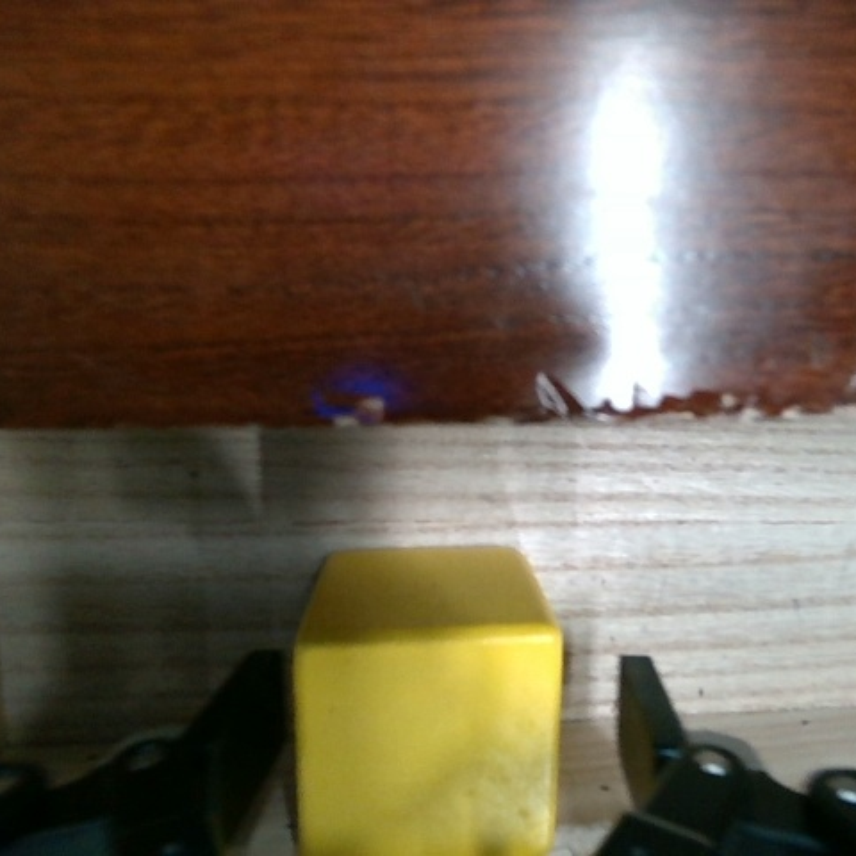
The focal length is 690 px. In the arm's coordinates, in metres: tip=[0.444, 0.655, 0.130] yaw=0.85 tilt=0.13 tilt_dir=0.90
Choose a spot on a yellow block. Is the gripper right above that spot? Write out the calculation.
Yellow block: pixel (428, 716)
Spot straight below the gripper: (456, 681)
Offset right in the picture: about -0.007 m
Offset up in the picture: about 0.011 m (measured in the arm's xy plane; from this camera angle, the point appears below the landing spot)
Picture right, in the arm's axes = (cos(yaw), sin(yaw)) = (cos(0.85), sin(0.85)) = (0.660, 0.751)
Picture up, in the arm's axes = (-sin(yaw), cos(yaw)) = (-0.751, 0.660)
Move = offset right * picture right + offset up * picture up = -0.007 * (0.660, 0.751) + 0.011 * (-0.751, 0.660) = (-0.013, 0.002) m
Target = tip + move = (0.444, 0.655) + (-0.013, 0.002) = (0.431, 0.657) m
Length of the move = sqrt((-0.013)^2 + 0.002^2) = 0.013 m
Lined up (within 0.02 m)? 0.013 < 0.02, so yes
